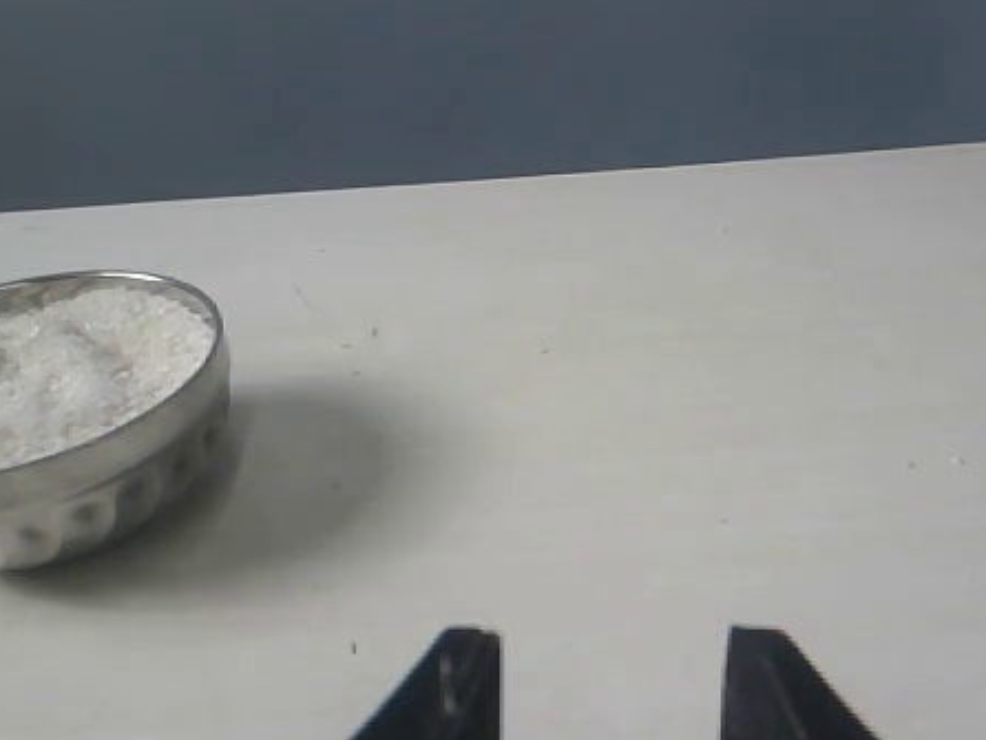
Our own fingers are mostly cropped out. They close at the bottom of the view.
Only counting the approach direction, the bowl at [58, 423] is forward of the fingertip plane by 25 cm.
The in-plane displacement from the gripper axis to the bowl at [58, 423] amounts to 19 cm to the left and 6 cm down.
